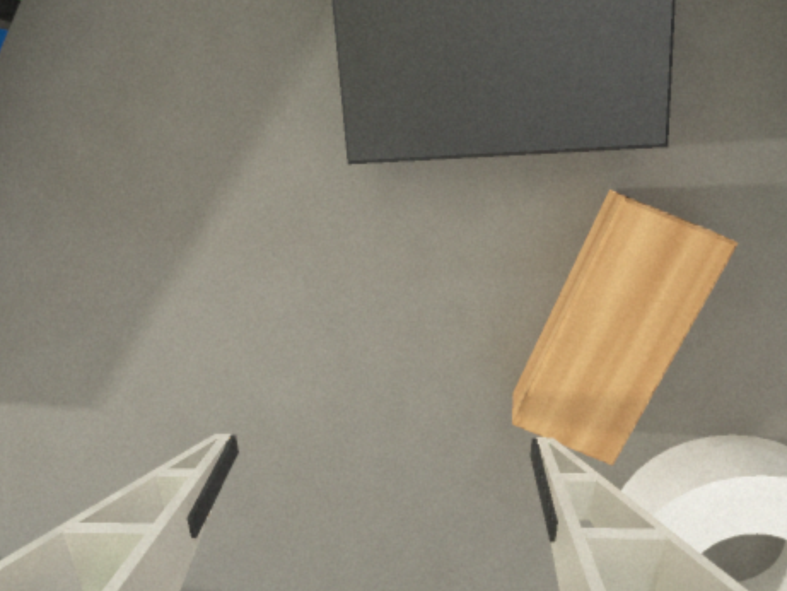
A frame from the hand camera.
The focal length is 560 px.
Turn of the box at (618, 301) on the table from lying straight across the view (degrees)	70
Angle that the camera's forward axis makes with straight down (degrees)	20
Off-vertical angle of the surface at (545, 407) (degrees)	90
